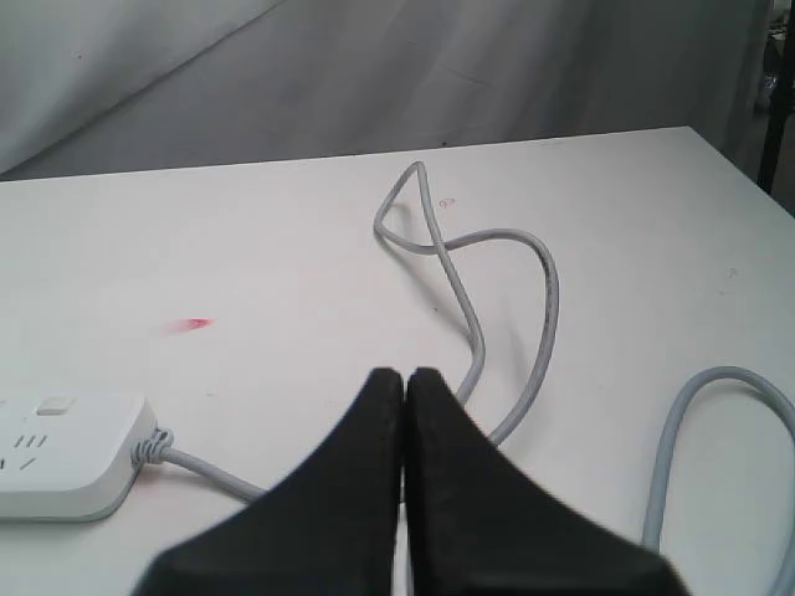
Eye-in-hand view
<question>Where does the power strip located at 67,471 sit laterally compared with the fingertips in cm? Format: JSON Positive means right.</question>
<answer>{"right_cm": -16.2}</answer>
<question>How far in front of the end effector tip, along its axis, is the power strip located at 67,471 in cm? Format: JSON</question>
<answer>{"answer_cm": 15.3}</answer>
